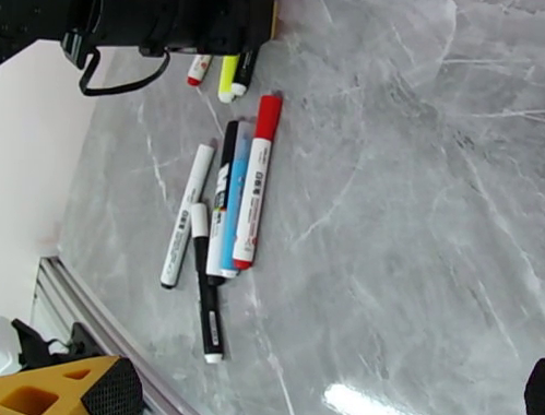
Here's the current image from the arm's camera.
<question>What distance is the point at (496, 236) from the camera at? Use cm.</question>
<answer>~24.8 cm.</answer>
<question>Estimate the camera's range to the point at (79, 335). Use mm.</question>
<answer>~564 mm.</answer>
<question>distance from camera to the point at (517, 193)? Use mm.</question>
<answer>~244 mm.</answer>
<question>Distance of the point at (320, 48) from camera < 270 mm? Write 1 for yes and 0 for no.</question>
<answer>0</answer>
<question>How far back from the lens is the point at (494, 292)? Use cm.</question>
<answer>~24.4 cm.</answer>
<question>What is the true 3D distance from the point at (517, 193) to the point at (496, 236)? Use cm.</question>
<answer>~2.8 cm.</answer>
